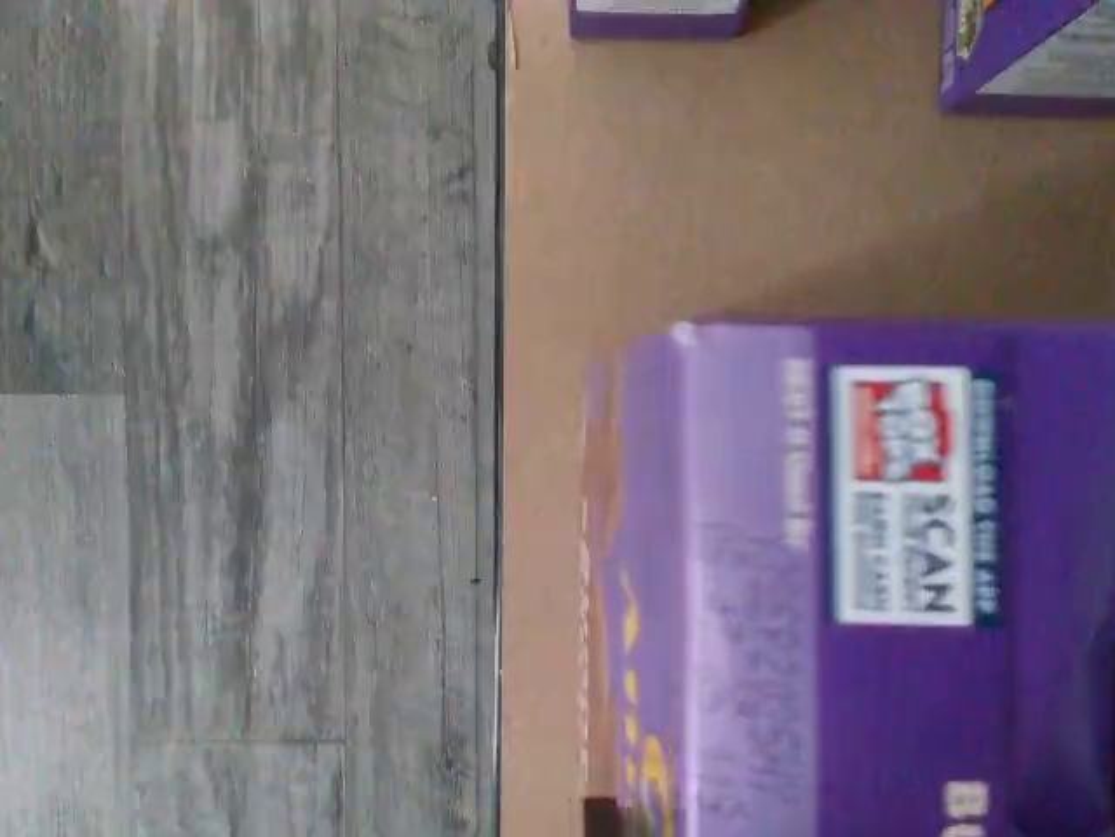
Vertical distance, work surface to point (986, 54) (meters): 0.035
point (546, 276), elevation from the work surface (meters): 0.000
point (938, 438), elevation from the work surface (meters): 0.203
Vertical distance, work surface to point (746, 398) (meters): 0.203
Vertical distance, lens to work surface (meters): 0.306
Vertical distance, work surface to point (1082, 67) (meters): 0.048
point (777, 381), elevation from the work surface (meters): 0.203
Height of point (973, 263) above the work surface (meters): 0.000
